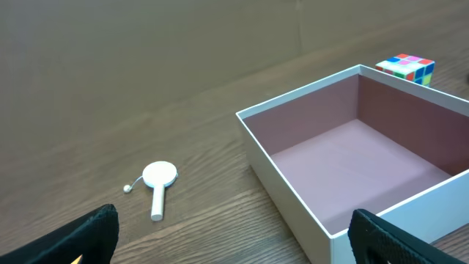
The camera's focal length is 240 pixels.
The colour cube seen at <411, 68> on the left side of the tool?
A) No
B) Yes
A
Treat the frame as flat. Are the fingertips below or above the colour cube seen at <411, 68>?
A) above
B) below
B
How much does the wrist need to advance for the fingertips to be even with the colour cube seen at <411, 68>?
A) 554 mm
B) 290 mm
B
